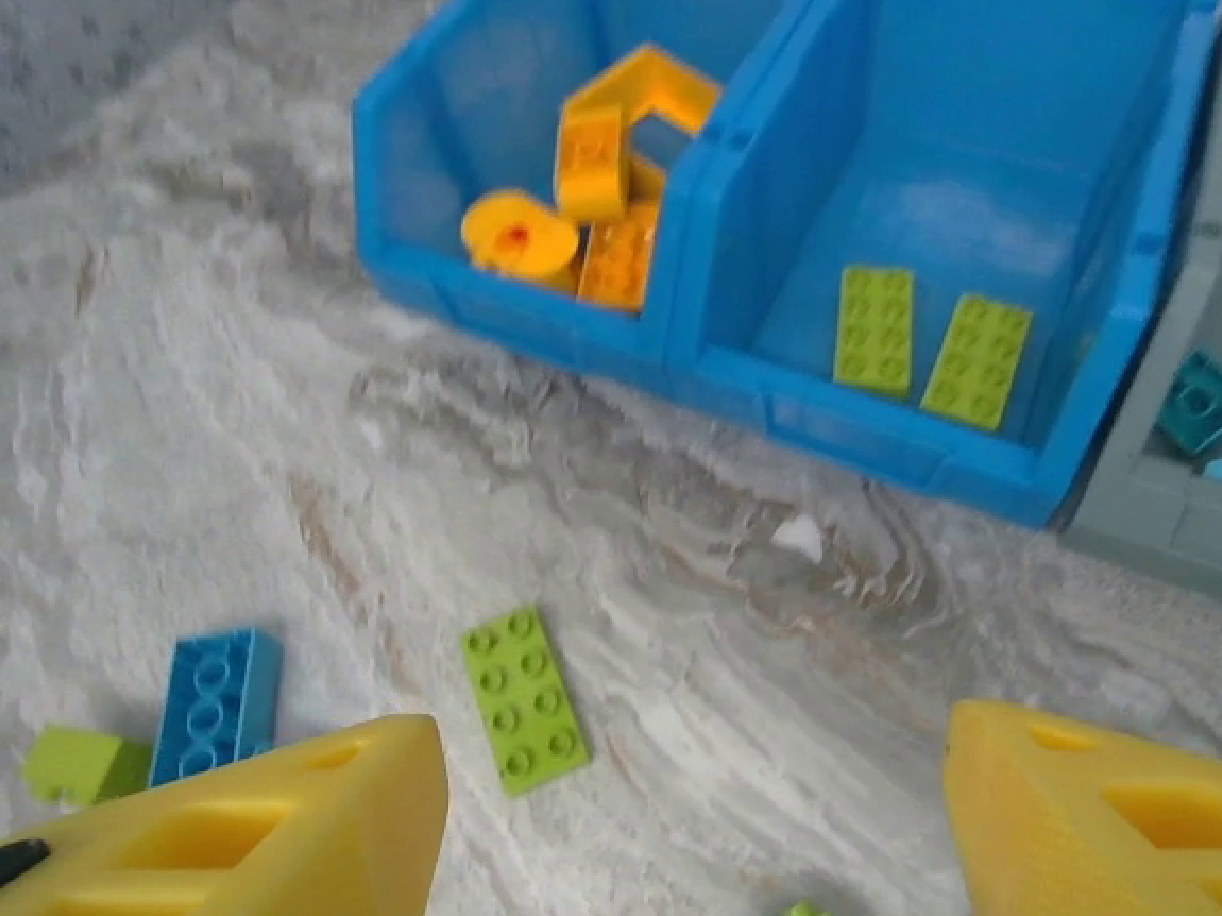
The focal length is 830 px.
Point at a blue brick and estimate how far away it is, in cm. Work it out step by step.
Location: (224, 674)
Endpoints: (166, 700), (272, 721)
Span in pixels = √((272 − 166)² + (721 − 700)²) = 108 px
Physical span ≈ 3.8 cm
Depth = focal length × physical span / span in pixels = 830 × 3.8 / 108 = 29.2 cm
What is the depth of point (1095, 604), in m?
0.316
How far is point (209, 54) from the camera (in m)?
0.551
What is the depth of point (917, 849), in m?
0.278
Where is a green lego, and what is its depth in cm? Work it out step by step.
Location: (536, 738)
Endpoints: (492, 622), (549, 778)
Span in pixels = √((549 − 492)² + (778 − 622)²) = 166 px
Physical span ≈ 6.2 cm
Depth = focal length × physical span / span in pixels = 830 × 6.2 / 166 = 31.0 cm
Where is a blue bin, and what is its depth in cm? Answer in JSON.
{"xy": [974, 111], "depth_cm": 42.7}
